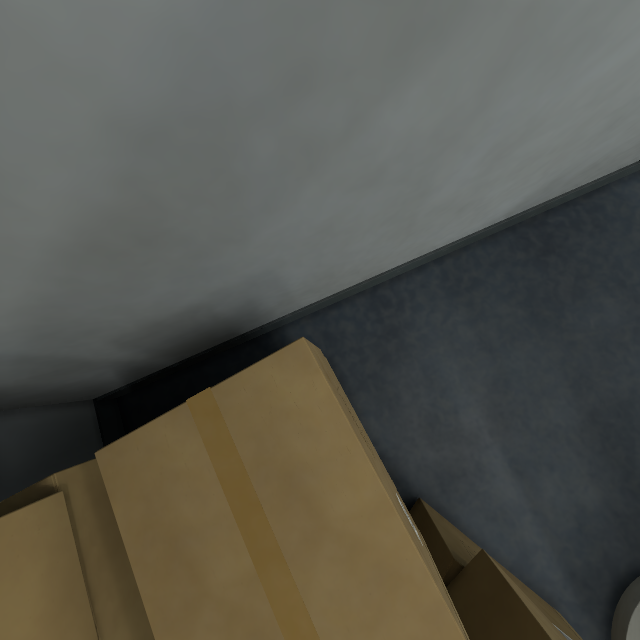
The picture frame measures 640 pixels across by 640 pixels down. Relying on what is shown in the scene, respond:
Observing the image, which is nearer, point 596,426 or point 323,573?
point 323,573

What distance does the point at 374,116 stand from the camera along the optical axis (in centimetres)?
35.0

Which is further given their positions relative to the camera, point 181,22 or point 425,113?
point 425,113

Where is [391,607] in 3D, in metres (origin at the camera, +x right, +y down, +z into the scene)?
(0.104, 0.417, 0.388)

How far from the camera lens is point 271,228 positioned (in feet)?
1.60

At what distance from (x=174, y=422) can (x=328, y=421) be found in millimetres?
268

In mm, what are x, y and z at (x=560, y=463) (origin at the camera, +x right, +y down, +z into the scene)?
(871, 520, 970)

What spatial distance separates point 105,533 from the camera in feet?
1.64

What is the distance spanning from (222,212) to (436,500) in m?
1.16

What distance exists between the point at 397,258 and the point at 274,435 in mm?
750

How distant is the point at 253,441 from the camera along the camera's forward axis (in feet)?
1.47

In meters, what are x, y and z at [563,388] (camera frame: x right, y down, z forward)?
(0.920, 0.259, 1.012)

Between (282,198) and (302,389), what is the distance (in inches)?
12.34

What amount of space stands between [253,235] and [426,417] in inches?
36.79

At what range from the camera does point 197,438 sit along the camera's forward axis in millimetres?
456

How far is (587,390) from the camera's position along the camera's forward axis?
3.290 feet

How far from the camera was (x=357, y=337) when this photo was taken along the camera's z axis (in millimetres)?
1117

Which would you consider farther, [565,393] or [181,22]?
[565,393]

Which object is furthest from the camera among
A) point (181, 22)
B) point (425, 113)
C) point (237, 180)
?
point (425, 113)

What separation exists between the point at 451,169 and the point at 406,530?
658mm

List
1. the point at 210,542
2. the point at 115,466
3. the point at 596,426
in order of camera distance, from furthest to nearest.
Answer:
the point at 596,426, the point at 115,466, the point at 210,542

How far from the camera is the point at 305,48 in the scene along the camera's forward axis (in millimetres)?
248

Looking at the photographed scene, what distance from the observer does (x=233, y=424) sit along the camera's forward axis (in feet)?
1.49
